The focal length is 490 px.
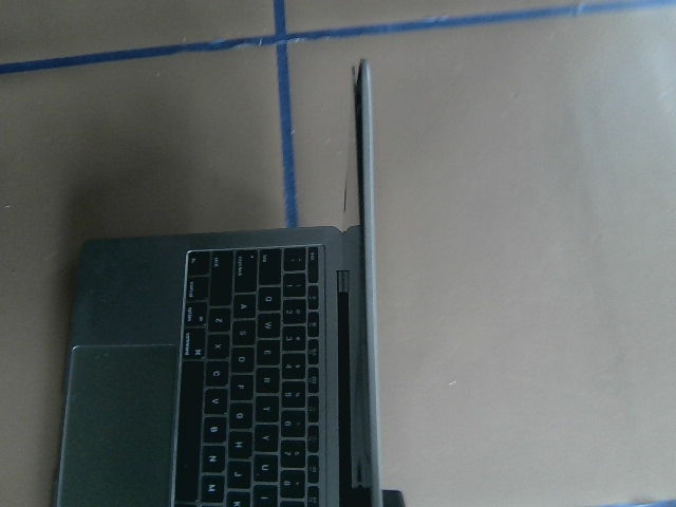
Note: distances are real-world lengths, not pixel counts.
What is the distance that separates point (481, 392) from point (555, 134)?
0.220m

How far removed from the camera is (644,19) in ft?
1.412

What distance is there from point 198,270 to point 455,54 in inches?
11.28

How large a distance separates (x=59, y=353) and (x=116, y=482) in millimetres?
110

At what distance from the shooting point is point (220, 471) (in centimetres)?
33.6

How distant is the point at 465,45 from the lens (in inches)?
16.96

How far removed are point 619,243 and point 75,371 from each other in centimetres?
42.9

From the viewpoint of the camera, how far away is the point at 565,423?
35.6 centimetres

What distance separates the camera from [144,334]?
0.371 meters

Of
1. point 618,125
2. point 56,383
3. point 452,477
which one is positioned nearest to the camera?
point 452,477

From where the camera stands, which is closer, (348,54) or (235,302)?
(235,302)

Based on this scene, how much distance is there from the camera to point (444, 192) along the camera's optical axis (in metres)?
0.401

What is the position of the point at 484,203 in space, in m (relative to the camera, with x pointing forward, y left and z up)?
(0.397, -0.118, 0.043)

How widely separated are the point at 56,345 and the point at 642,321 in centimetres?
45.1

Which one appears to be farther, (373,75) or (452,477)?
(373,75)

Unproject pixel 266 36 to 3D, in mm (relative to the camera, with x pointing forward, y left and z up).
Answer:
(441, 64, 198)

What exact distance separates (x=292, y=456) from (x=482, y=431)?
0.139 meters

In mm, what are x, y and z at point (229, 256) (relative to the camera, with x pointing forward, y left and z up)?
(375, 83, 0)

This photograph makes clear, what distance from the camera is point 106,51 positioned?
444 millimetres

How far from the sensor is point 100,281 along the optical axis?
38.8cm

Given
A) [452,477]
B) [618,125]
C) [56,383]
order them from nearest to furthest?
[452,477] → [56,383] → [618,125]

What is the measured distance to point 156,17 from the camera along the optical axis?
450 millimetres

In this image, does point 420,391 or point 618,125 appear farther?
point 618,125
